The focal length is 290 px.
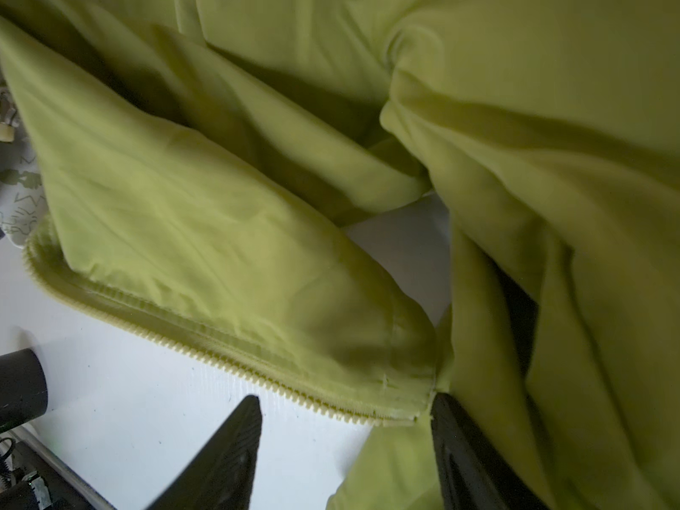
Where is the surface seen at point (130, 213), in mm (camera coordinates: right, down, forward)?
(-81, -15, 112)

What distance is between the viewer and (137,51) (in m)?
0.105

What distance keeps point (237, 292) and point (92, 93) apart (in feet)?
0.253

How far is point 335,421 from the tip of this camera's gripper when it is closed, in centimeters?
7.9

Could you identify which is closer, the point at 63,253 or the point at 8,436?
the point at 63,253

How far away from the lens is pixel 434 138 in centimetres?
8.6

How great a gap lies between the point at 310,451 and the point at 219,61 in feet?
0.634

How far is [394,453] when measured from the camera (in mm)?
138

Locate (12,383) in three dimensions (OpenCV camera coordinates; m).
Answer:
(-0.382, 0.140, 0.345)

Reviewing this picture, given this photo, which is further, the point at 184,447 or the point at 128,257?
the point at 184,447

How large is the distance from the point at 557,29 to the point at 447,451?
10.4 cm

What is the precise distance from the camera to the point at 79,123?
0.320 feet

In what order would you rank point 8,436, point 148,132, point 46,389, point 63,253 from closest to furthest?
1. point 148,132
2. point 63,253
3. point 46,389
4. point 8,436

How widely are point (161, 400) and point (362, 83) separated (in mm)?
276

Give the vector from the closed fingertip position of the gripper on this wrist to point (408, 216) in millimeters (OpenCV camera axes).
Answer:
(31, -65, 37)

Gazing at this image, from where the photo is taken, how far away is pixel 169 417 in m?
0.244

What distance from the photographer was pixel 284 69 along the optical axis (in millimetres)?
107

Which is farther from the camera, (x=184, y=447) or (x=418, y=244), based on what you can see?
(x=184, y=447)

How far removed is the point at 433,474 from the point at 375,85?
152mm

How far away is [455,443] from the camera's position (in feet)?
0.232

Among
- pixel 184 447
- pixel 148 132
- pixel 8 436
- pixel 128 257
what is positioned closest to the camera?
pixel 148 132

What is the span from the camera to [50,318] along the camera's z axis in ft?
1.117

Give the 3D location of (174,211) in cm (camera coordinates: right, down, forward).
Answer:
(-6.0, -1.5, 10.4)

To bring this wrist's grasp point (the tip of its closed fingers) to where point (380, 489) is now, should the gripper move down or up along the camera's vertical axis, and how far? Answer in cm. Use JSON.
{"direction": "down", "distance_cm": 6.1}

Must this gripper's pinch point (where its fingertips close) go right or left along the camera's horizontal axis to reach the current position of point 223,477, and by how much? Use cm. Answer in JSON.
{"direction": "left", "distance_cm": 3.1}

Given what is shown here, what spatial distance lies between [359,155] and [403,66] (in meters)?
0.029

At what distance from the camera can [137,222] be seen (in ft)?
0.370
